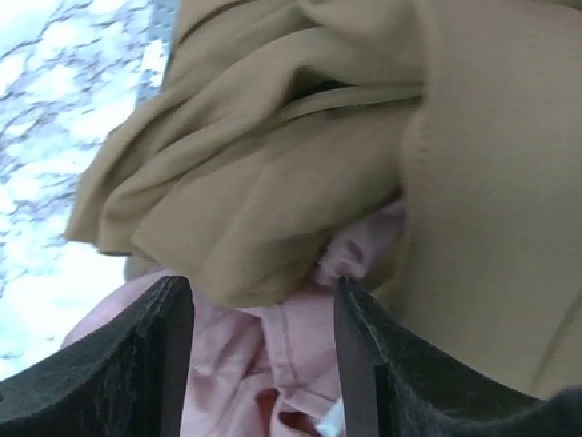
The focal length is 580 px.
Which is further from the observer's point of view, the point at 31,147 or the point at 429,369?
the point at 31,147

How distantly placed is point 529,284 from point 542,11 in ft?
0.181

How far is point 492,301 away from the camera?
0.128 meters

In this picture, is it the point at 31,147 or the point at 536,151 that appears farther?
the point at 31,147

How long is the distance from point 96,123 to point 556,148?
0.293 metres

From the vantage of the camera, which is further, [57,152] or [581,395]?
[57,152]

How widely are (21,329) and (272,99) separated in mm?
308

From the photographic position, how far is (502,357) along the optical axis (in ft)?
0.457

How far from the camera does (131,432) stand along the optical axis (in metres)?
0.092

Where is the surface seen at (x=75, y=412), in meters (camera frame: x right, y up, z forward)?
(-0.026, -0.023, 0.069)

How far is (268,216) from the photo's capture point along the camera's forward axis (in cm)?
17.3

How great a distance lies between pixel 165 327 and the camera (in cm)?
11.6

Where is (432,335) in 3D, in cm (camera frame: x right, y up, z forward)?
(3.4, -2.8, 14.0)

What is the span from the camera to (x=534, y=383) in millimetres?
144

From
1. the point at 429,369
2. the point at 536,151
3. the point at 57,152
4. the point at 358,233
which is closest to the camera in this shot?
the point at 429,369

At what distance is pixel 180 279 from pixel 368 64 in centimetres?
7.6

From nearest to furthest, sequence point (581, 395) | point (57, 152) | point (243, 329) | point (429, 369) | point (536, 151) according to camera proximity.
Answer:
point (581, 395) < point (429, 369) < point (536, 151) < point (243, 329) < point (57, 152)

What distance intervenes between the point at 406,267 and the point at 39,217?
305mm

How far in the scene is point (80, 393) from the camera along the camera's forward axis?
0.076 meters

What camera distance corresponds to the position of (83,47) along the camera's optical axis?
0.333 metres

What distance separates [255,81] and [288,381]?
0.105 meters

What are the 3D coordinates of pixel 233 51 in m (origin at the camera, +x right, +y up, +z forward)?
(-0.019, 0.056, 0.193)

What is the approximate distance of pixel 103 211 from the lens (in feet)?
0.708
